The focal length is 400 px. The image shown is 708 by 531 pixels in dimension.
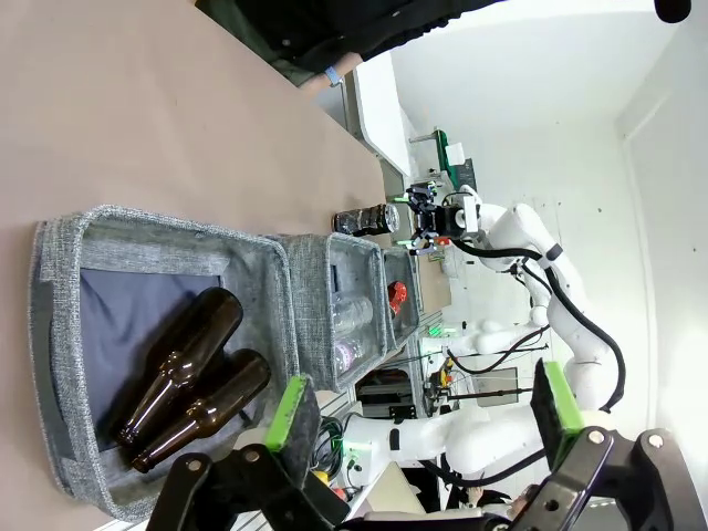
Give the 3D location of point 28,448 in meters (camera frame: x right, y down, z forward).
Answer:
(-0.246, 0.134, 0.209)

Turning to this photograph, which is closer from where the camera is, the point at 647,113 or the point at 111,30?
the point at 111,30

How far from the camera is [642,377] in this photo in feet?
8.665

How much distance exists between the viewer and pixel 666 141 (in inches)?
87.18

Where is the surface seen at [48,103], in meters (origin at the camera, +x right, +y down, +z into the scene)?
(-0.266, -0.146, 0.254)

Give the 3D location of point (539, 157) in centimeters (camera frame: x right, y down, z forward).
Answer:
(159.7, -98.0, 311.2)

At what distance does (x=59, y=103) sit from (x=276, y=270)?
30.0 centimetres

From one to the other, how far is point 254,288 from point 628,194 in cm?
341.2

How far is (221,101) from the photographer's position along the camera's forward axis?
1.655 ft

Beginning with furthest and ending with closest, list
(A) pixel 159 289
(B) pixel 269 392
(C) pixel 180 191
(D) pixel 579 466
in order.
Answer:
(B) pixel 269 392, (C) pixel 180 191, (A) pixel 159 289, (D) pixel 579 466

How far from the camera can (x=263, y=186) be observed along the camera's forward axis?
59.1 centimetres

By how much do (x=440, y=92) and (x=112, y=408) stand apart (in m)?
2.965

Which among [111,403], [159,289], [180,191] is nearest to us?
[111,403]

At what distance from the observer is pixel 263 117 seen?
608 mm

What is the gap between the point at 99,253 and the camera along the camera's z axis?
29.9 centimetres

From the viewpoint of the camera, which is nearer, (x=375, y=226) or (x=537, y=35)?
(x=375, y=226)

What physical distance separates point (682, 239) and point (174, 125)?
3148 mm

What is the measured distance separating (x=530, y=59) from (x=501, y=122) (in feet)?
2.844

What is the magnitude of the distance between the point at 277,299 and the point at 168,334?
0.142 m

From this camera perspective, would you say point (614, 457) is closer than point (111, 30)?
Yes

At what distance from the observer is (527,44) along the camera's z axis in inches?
82.50

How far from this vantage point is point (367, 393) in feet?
8.075

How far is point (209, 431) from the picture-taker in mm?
355
